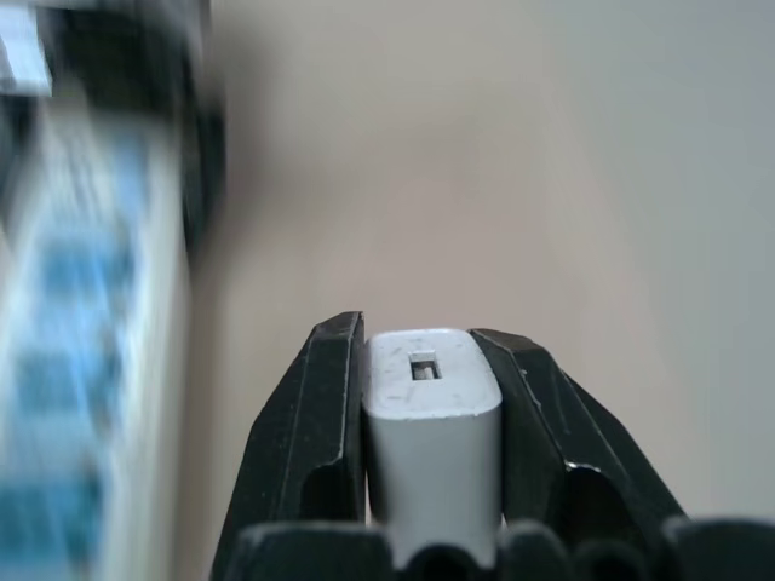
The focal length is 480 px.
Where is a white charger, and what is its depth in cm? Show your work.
Position in the image: (432, 424)
Opposite edges: (368, 448), (500, 448)
Span in the image = 500 − 368 = 132 px
Actual span ≈ 2.0 cm
Depth = focal length × actual span ÷ span in the image = 480 × 2.0 ÷ 132 = 7.3 cm
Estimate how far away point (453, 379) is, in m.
0.079
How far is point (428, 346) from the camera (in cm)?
8.9
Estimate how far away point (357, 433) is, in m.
0.068
